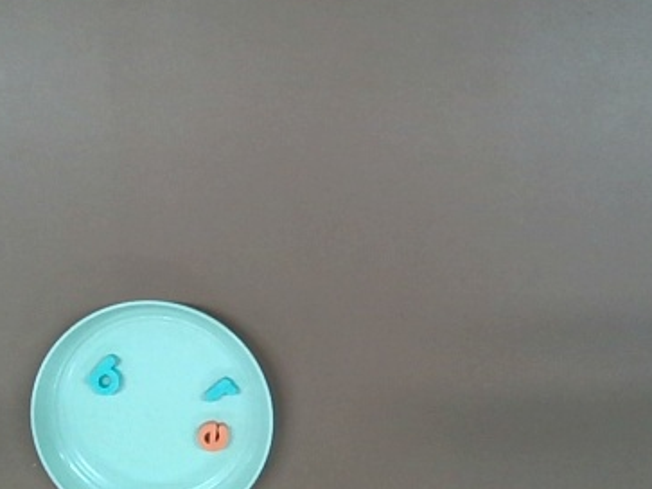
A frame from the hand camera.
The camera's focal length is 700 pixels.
Question: How far off is pixel x=376, y=105 from pixel x=340, y=38 in centimetres? Return JSON.
Answer: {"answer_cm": 5.9}

Question: From the camera, how far is the green plate at x=139, y=461 in centimetres? Return JSON.
Answer: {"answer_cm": 57.6}

Question: I'd like the distance from the camera to pixel x=227, y=382. In centimetres, please. Return JSON.
Answer: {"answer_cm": 56.9}

